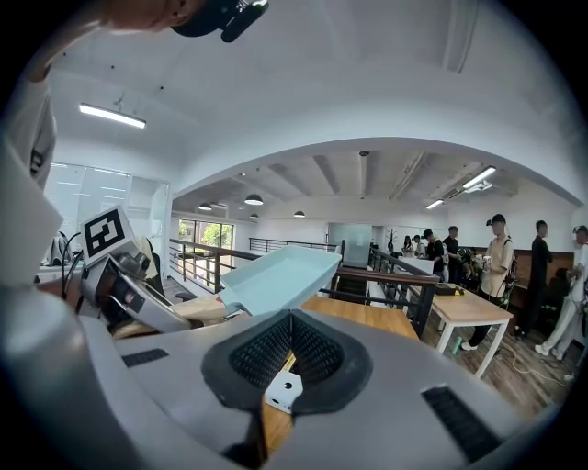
**Which of these two is further from the camera: the point at (358, 257), the point at (230, 179)? Format: JSON**
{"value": "point at (358, 257)"}

**Which of these two is further from the camera: the point at (181, 179), the point at (254, 183)? Format: JSON**
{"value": "point at (254, 183)"}

**i need the depth for the point at (265, 208)
[centimeters] Format: JSON**
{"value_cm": 724}

**quick q: the point at (329, 247) under 470 cm from the cam? Format: JSON**
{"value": false}

**depth from camera for the point at (323, 239)
[centimeters] Format: JSON**
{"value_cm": 646}

